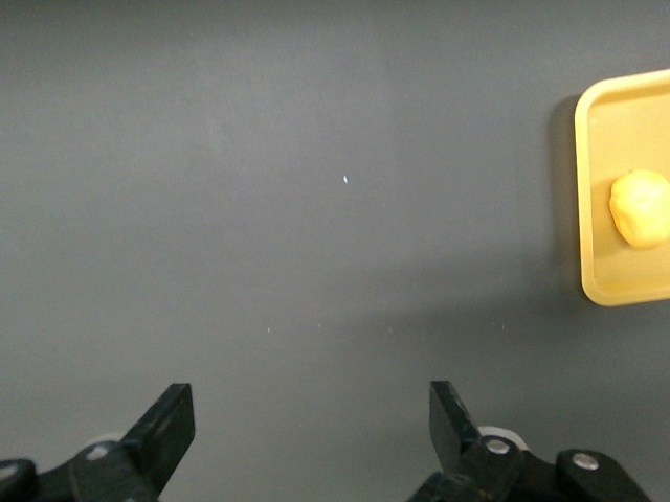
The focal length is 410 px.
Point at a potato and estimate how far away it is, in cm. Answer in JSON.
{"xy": [641, 208], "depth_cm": 44.4}
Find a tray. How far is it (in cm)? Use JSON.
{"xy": [603, 240], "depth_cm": 50.5}
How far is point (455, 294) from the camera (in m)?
0.53
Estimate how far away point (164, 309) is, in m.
0.54
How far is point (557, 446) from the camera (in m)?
0.57
